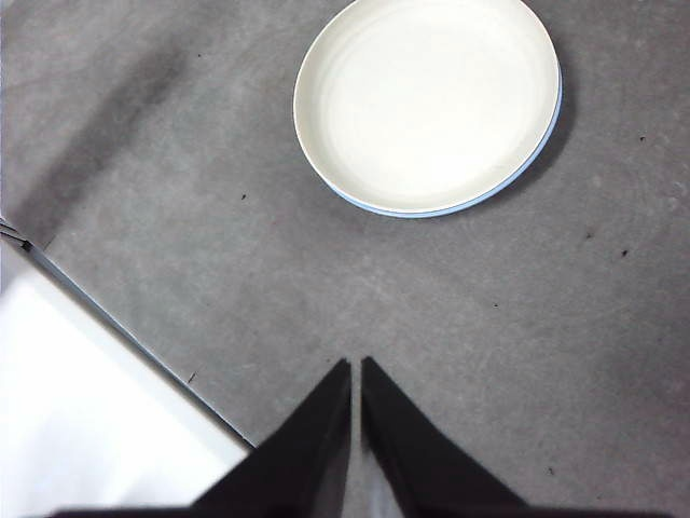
Work out how far the spot at pixel (153,416) is from the spot at pixel (309,228). Answer in millimeters.
192 millimetres.
From where this photo was taken, how far away is the spot at pixel (367,193), in millimeters?
379 millimetres.
What's farther from the viewpoint: the spot at pixel (579,384) or the spot at pixel (377,409)?
The spot at pixel (579,384).
Tell me the distance from the camera to the spot at pixel (309,228). Answer in millimeters.
401 millimetres.
Need depth of the spot at pixel (116,354) from the camera. Answer in millimeters.
412 millimetres.
What's the camera's distance to the spot at pixel (153,416), in millimeters?
382 millimetres.
How far away does the spot at pixel (573,51) sit from the point where this was shot, in millimeters?
386 millimetres.
